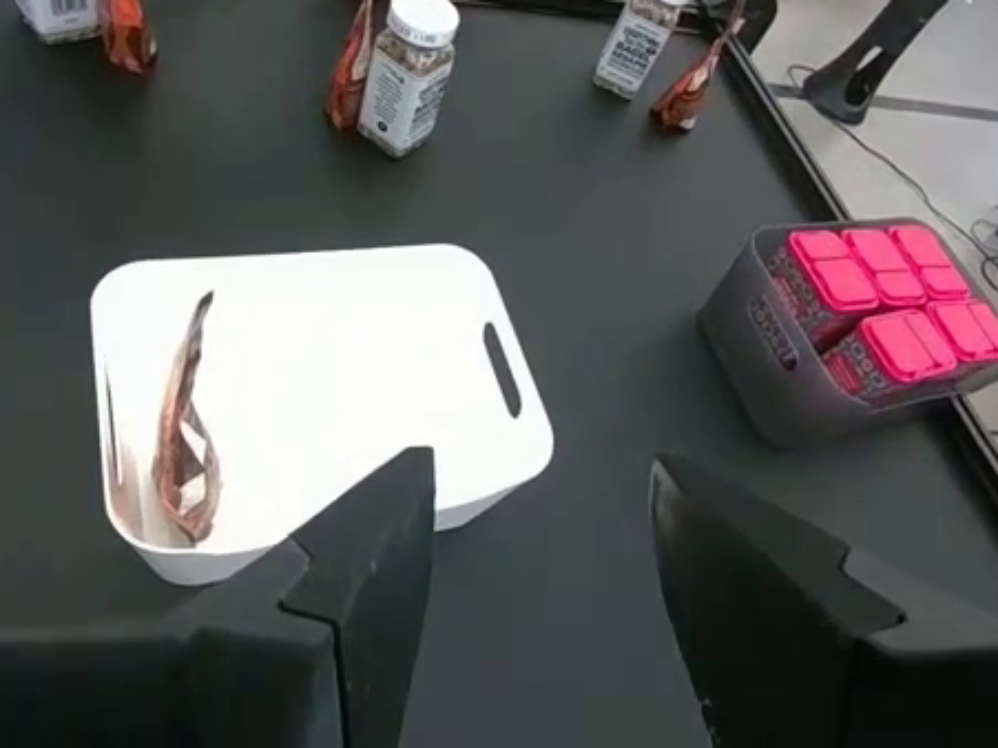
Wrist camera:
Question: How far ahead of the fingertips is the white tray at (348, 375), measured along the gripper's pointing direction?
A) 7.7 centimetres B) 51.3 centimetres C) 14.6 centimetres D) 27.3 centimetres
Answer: D

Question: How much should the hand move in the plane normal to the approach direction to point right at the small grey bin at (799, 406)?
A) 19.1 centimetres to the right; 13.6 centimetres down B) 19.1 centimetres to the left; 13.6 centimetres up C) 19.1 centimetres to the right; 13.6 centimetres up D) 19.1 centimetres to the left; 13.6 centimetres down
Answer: A

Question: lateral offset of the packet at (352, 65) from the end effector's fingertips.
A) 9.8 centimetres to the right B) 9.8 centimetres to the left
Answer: B

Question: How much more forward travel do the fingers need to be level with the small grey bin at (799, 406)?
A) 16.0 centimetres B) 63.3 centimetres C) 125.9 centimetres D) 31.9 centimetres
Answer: D

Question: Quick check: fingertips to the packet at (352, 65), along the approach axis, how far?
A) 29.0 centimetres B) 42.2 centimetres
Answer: B

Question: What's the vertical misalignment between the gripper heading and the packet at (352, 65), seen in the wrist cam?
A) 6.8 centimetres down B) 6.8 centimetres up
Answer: B

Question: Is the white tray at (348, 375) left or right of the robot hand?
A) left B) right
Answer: A

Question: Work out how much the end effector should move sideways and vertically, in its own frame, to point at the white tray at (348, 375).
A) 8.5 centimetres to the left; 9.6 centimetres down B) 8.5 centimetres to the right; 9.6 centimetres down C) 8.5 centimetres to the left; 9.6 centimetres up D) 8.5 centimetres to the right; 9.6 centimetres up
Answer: A

